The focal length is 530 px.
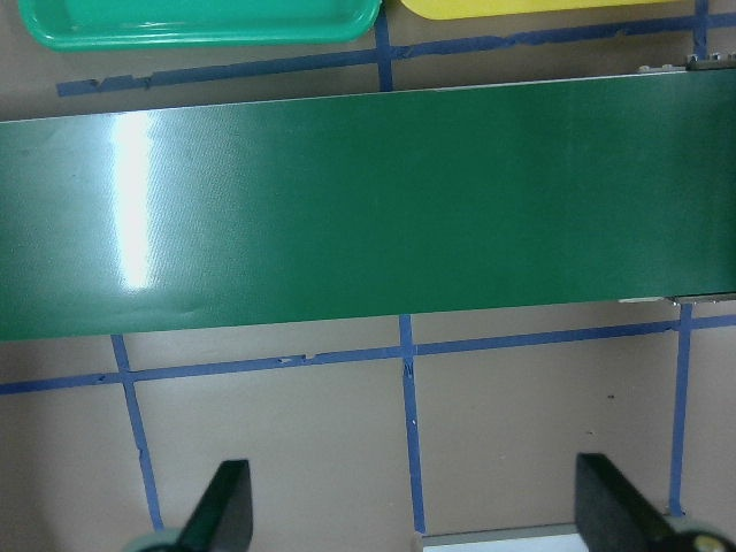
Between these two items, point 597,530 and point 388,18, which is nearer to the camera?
point 597,530

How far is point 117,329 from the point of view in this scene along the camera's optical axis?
37.5 cm

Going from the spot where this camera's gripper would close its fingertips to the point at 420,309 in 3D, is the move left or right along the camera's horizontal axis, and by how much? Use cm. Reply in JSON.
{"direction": "right", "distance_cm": 2.3}

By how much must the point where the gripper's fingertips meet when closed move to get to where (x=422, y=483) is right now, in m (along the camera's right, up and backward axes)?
(0.036, -0.134, -0.333)

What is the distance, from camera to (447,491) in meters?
0.50

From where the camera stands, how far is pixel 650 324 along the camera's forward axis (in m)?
0.45

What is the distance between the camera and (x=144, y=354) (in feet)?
1.51

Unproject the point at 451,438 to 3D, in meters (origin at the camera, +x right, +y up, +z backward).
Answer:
(0.073, -0.146, -0.481)

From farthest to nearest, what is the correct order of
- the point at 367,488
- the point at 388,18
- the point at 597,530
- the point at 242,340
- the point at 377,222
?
the point at 367,488 > the point at 242,340 > the point at 388,18 > the point at 377,222 > the point at 597,530

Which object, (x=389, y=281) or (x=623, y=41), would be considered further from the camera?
(x=623, y=41)

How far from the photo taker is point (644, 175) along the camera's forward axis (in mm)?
353

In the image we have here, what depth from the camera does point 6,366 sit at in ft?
1.52

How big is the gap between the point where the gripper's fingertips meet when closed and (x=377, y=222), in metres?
0.22

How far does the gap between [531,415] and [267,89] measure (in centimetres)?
35.3

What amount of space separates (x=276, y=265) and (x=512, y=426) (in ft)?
0.86

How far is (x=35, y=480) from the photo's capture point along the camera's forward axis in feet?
1.61

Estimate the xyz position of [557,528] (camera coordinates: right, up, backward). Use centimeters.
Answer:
(17.6, -23.8, -50.4)

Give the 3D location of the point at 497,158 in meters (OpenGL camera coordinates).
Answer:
(0.083, 0.077, -0.350)

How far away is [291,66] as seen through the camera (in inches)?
15.78

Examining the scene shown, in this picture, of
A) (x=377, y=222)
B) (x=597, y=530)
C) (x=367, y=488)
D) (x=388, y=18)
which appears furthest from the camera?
(x=367, y=488)

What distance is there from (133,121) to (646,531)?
0.35 meters

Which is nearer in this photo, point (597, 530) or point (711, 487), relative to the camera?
point (597, 530)

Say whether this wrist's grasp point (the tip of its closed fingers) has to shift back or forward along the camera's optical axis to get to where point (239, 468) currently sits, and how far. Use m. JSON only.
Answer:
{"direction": "back", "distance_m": 0.022}

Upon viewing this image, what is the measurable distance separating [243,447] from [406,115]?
12.78 inches

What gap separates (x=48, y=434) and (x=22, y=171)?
0.25 meters

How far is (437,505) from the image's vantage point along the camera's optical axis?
499mm

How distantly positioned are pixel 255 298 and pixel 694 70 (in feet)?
1.06
